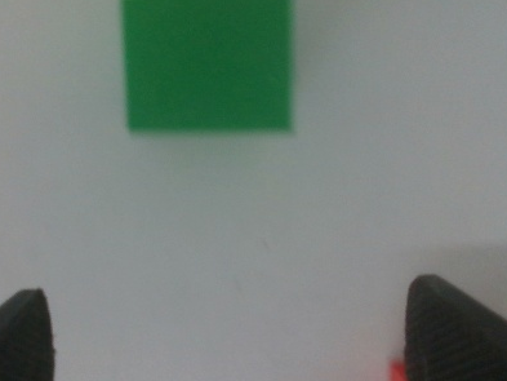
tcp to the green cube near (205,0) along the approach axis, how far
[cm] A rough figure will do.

10cm

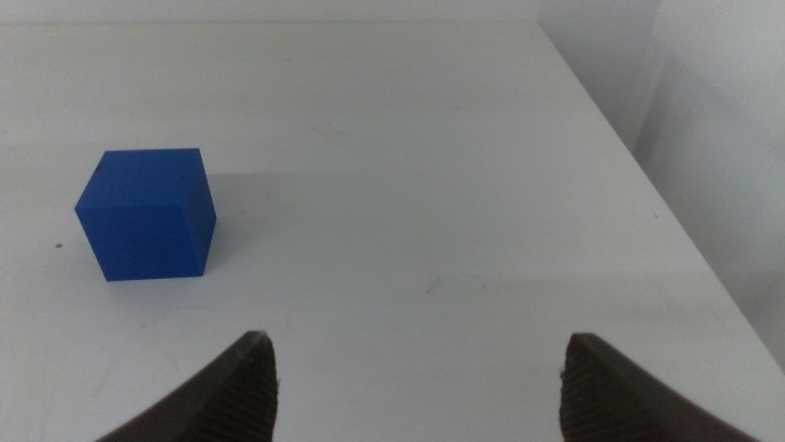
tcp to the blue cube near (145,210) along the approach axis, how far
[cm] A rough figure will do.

16cm

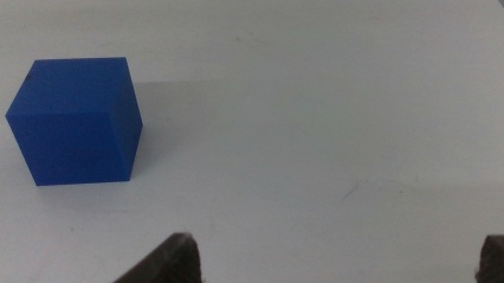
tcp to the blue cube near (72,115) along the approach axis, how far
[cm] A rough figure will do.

16cm

